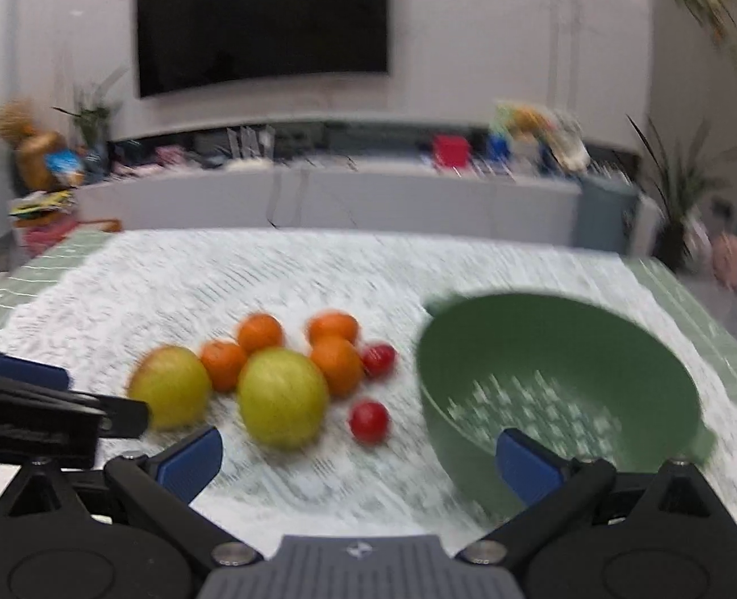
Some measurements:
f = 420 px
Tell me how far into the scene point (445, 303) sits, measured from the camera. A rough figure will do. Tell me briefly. About 0.3 m.
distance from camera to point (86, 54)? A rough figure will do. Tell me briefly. Maybe 1.7 m.
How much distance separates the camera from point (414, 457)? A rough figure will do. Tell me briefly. About 0.3 m from the camera.
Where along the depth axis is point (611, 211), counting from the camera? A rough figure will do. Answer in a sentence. I'd say 1.3 m.
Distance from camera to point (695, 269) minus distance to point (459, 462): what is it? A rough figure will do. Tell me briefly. Around 1.4 m deeper.
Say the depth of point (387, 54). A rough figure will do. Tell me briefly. Close to 1.6 m.
